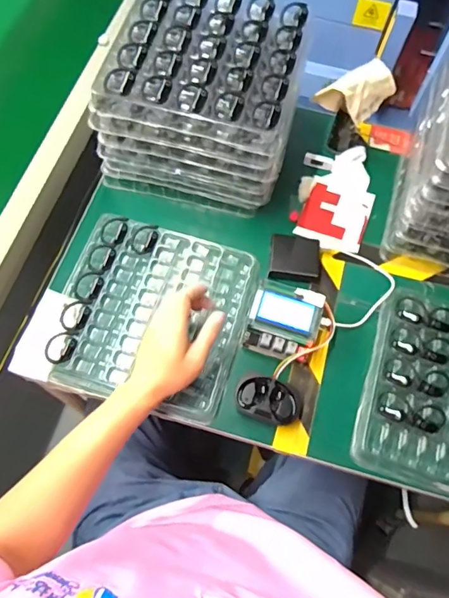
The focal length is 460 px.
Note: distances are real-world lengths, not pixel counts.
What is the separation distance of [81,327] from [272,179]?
1.113 feet

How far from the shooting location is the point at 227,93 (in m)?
0.590

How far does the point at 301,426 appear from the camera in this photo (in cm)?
60.6

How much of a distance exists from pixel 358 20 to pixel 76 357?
744 mm

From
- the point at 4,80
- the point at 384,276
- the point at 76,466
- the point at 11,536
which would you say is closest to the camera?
the point at 11,536

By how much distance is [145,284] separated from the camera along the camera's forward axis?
671 mm

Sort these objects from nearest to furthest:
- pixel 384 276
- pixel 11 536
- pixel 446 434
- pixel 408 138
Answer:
pixel 11 536, pixel 446 434, pixel 384 276, pixel 408 138

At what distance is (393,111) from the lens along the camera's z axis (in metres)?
0.974

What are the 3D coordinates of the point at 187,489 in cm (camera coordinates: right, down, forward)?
(-6.0, 31.1, 74.6)

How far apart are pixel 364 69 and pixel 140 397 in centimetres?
56.1

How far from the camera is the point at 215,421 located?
23.91 inches

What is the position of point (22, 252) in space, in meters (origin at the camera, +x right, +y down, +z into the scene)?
(-0.331, -0.076, 0.747)

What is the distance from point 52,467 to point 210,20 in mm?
613

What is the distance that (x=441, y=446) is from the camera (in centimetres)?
58.6

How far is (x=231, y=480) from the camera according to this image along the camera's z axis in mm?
1159

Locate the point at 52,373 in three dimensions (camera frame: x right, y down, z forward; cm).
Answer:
(-23.3, 10.2, 62.0)

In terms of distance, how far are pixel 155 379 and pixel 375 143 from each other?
22.61 inches

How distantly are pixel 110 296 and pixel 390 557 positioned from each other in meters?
1.123

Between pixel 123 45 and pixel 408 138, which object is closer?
pixel 123 45

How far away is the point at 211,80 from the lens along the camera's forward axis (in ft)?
1.967

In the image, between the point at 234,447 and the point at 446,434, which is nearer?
the point at 446,434

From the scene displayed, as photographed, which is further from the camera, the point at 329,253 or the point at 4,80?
the point at 4,80

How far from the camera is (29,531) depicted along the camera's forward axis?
1.497ft
